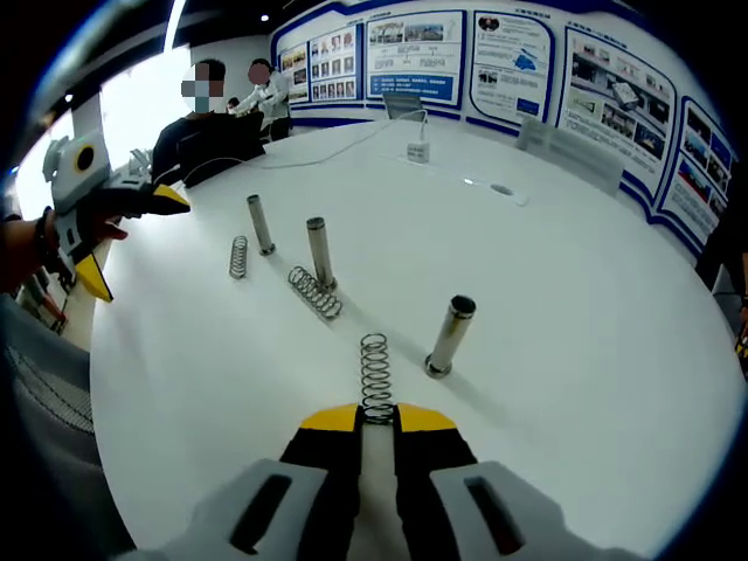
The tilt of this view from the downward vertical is 46°.
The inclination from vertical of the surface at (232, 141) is 11°.
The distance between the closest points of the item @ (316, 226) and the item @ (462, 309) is 3 in.
